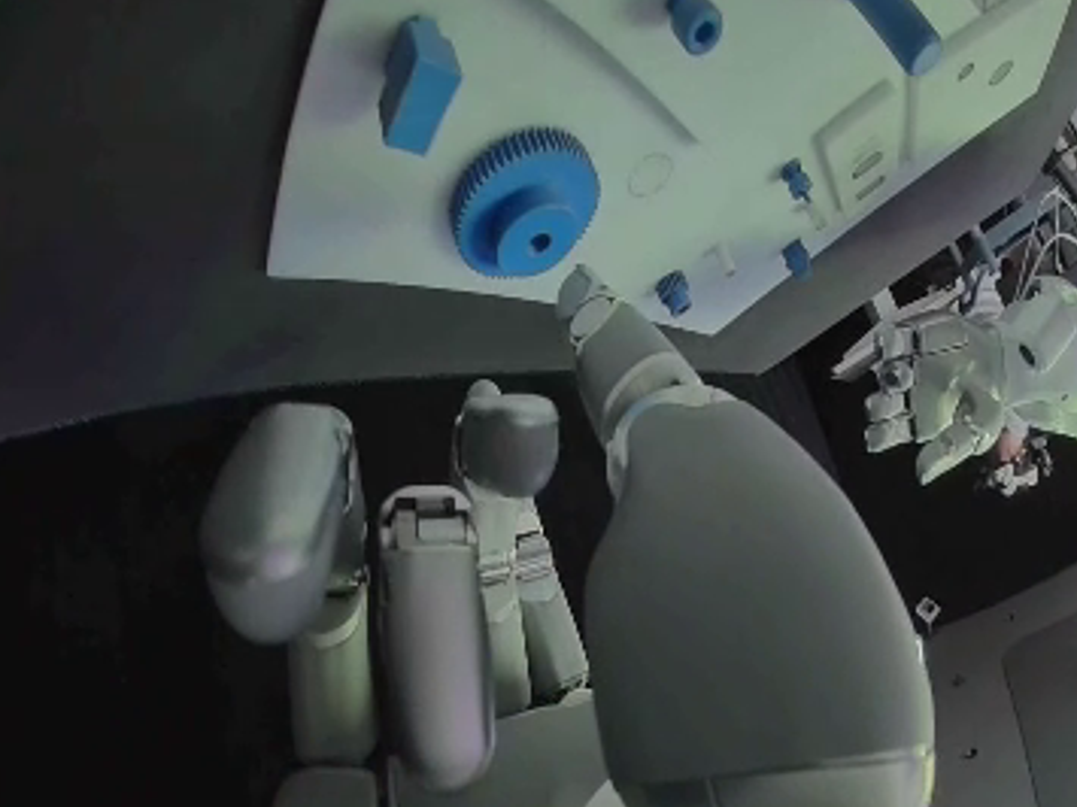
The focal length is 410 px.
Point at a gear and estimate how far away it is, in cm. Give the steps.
Position in the image: (526, 204)
Edges: (465, 262), (581, 146)
Apparent size = √((581 - 465)² + (262 - 146)²) = 164 px
True size ≈ 5.6 cm
Depth = focal length × true size / apparent size = 410 × 5.6 / 164 = 14.0 cm
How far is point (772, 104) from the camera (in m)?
0.143
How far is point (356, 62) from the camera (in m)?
0.078
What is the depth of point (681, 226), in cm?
22.1
